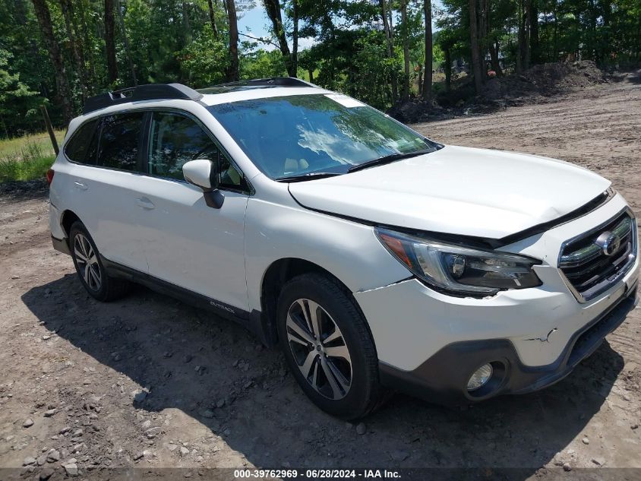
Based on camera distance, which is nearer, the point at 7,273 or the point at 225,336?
the point at 225,336

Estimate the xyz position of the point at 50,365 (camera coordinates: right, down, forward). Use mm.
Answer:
(-2139, 987, 4334)

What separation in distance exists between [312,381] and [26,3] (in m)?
68.5

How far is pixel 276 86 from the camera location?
4.61 m

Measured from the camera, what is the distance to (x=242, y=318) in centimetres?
359

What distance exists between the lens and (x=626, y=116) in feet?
45.9

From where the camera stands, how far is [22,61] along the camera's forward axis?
4814cm

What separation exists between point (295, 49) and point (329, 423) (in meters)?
27.5

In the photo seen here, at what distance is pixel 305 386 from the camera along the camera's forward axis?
3.32 metres

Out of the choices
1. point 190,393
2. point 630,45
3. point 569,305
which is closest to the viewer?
point 569,305

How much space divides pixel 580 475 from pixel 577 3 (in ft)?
117

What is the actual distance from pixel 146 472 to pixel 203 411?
1.82 feet

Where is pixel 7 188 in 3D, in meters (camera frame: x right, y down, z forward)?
(-7.54, -1.26, 13.20)

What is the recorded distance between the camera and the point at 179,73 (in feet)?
147

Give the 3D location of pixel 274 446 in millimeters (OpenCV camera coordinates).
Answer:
(-258, 1157, 3074)

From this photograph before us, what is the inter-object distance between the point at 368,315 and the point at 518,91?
24698 mm

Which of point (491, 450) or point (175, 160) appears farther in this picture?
point (175, 160)

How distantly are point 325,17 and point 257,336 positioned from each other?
2676cm

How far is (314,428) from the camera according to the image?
3168 millimetres

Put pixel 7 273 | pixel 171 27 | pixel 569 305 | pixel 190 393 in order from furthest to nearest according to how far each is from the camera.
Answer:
pixel 171 27 → pixel 7 273 → pixel 190 393 → pixel 569 305

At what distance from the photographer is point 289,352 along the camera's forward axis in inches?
132

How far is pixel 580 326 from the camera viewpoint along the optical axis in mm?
2628

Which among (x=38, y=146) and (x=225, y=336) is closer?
(x=225, y=336)
